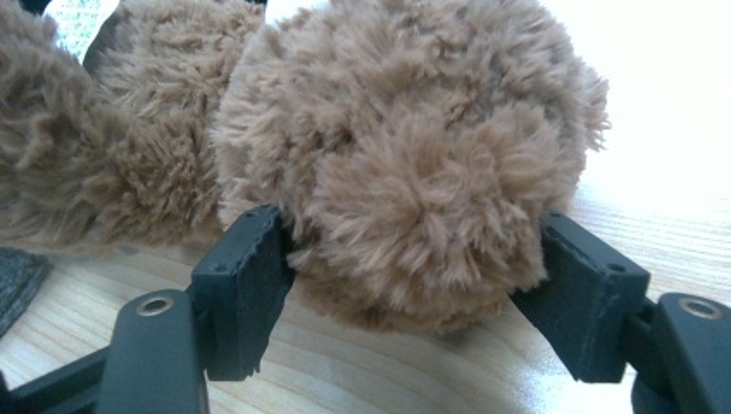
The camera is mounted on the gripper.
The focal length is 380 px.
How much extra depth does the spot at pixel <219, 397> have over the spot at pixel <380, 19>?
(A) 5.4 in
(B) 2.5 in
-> (B) 2.5 in
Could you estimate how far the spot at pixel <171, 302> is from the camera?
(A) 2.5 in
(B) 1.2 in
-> (A) 2.5 in
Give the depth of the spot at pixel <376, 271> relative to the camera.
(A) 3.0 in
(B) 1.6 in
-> (A) 3.0 in
